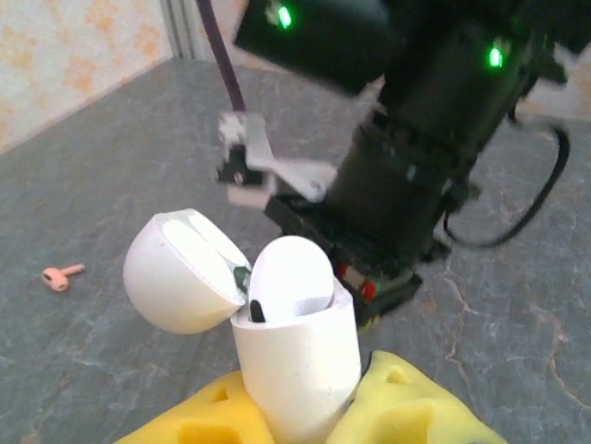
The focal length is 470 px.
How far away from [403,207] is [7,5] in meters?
0.579

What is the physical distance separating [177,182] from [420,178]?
1.156 feet

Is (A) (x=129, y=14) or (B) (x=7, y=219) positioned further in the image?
(A) (x=129, y=14)

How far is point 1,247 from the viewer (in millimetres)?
441

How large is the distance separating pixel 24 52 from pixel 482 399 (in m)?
0.633

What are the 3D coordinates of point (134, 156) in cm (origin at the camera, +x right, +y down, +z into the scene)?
(-18.9, -7.7, 55.3)

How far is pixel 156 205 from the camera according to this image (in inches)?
18.71

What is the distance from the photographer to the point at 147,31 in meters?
0.753

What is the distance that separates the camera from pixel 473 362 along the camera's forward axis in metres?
0.318

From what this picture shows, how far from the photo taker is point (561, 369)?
0.309m

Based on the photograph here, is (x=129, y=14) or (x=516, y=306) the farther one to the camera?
(x=129, y=14)

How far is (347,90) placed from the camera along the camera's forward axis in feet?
0.649

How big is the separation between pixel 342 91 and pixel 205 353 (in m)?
0.221

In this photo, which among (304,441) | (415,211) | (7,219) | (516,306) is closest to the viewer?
(304,441)

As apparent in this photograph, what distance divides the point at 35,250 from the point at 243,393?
427 mm

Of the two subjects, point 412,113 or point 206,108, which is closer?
point 412,113

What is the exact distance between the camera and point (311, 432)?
0.073 meters

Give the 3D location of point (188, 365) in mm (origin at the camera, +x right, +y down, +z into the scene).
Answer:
(-75, 101, 331)

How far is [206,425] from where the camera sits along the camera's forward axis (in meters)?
0.069

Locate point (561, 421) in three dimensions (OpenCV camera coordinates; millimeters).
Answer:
(161, 121, 283)

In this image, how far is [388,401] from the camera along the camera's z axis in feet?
0.232

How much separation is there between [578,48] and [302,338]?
15.8 cm

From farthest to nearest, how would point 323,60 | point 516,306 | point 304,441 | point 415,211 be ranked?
point 516,306, point 415,211, point 323,60, point 304,441
